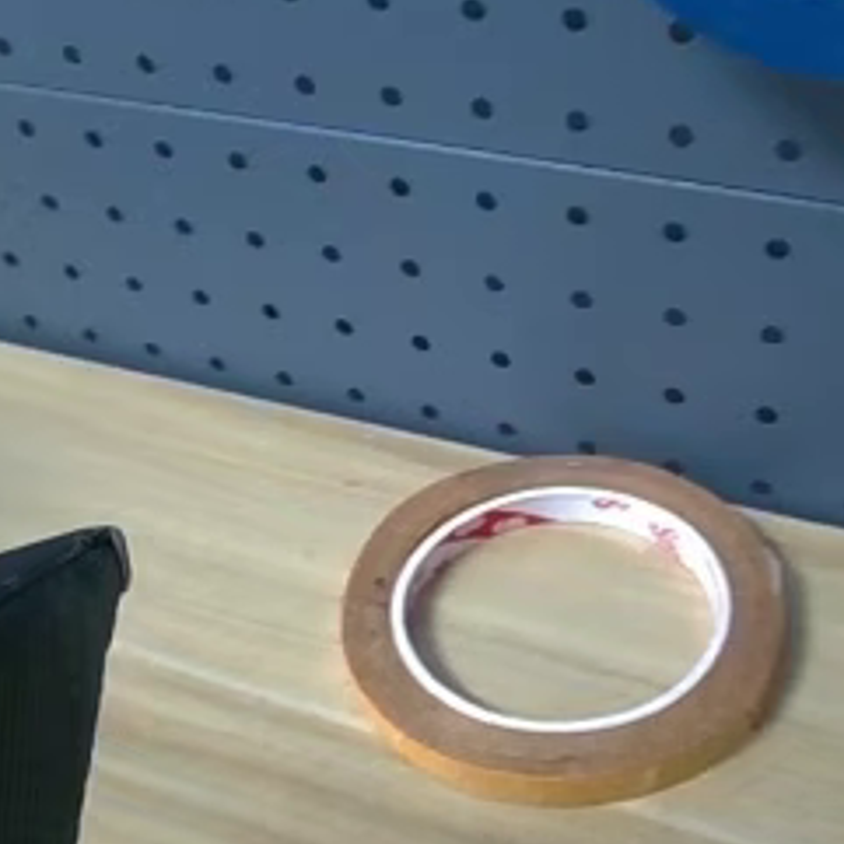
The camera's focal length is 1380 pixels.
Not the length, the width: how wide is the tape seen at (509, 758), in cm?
I'd say 10.3 centimeters.
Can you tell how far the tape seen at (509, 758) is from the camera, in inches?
Depth: 11.7 inches.
